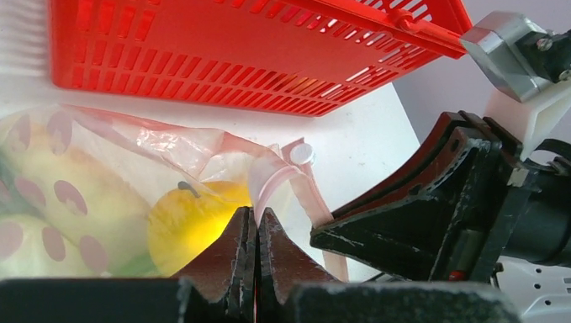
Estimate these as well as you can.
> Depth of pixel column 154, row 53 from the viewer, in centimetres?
33.7 cm or so.
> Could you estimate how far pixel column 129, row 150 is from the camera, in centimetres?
About 29.6 cm.
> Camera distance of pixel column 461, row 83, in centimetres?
Around 70.9 cm.
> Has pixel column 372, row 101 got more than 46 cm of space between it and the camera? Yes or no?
yes
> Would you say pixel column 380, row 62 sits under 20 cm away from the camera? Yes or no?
no
